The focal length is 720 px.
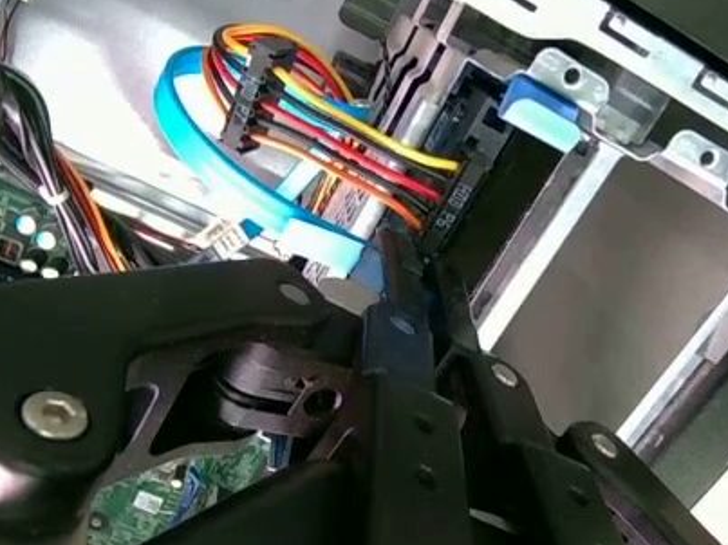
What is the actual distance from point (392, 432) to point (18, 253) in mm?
257

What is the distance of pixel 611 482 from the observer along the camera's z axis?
0.352 feet

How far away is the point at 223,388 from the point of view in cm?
10.7

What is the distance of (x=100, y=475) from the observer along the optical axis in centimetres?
6.7

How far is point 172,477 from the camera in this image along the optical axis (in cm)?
35.3

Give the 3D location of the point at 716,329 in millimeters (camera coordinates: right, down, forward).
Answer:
(81, 13, 163)

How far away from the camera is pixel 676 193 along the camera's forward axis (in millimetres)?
228

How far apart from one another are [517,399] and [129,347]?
6.3 centimetres

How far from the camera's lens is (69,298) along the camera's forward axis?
0.086 meters

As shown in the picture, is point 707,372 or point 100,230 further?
point 100,230

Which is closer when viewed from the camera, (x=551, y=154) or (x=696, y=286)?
(x=551, y=154)

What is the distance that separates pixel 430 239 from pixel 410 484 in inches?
3.24

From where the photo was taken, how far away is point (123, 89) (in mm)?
298

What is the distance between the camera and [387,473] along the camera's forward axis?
0.080 m

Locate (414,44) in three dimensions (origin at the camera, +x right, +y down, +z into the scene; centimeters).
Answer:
(1.6, -7.1, 22.8)

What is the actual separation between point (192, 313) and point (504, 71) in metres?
0.089

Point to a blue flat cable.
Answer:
(185, 134)

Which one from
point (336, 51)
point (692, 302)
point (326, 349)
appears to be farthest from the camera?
point (336, 51)
